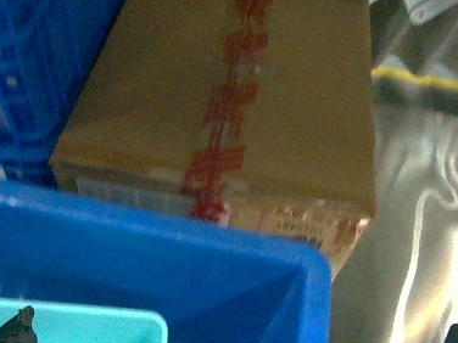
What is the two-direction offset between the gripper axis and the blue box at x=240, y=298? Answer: Move 2.1cm to the right and 15.1cm down.
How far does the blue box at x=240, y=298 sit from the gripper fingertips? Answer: About 24.8cm from the blue box at x=240, y=298.
